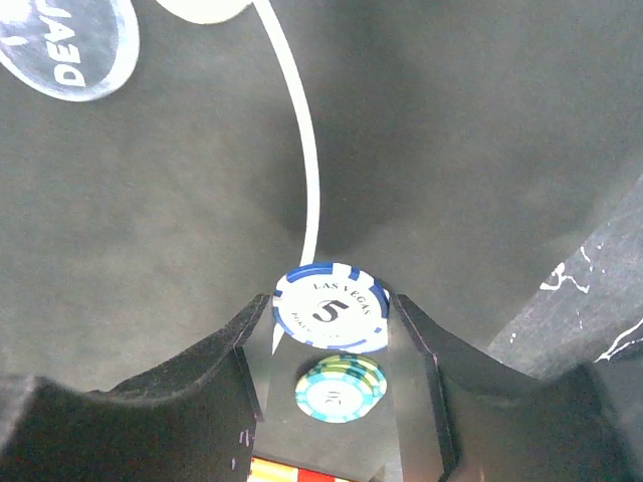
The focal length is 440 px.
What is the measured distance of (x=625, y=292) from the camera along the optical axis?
0.185 m

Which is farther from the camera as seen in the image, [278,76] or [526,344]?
[526,344]

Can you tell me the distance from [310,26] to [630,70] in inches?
4.16

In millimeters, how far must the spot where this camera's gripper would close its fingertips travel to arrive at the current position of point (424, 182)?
58

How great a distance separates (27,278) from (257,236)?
115 mm

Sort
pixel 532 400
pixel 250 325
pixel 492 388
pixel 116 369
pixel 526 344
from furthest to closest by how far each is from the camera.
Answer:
pixel 116 369, pixel 526 344, pixel 250 325, pixel 492 388, pixel 532 400

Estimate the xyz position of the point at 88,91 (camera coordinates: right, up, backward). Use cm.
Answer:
(-8.2, 5.2, -15.6)

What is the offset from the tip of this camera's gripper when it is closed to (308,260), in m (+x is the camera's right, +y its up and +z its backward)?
(-0.009, 0.012, -0.041)

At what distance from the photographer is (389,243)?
18.1 cm

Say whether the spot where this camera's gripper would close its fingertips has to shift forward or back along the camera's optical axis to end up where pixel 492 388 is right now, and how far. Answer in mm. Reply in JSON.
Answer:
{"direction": "back", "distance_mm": 83}

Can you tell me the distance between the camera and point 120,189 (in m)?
0.178

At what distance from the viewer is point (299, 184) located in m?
0.171

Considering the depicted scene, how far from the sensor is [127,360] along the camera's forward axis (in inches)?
9.21

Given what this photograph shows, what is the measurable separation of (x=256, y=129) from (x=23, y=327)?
0.168 m

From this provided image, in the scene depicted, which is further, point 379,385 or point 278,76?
point 379,385

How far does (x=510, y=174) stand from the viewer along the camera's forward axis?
161 millimetres

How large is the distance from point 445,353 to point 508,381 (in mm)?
18

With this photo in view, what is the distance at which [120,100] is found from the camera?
159 millimetres

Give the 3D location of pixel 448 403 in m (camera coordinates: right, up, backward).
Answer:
(0.020, -0.026, -0.068)

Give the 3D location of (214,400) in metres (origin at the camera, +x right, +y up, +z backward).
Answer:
(-0.018, -0.026, -0.072)

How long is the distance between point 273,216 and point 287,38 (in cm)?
6.7

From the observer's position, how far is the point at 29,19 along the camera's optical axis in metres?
0.145

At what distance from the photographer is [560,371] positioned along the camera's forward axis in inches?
8.43

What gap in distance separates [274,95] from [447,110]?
0.061 m

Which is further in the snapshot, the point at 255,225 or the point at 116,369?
the point at 116,369

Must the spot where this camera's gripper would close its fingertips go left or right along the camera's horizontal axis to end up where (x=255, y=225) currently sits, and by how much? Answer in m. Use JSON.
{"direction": "left", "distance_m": 0.031}

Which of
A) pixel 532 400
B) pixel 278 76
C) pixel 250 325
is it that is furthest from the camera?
pixel 278 76
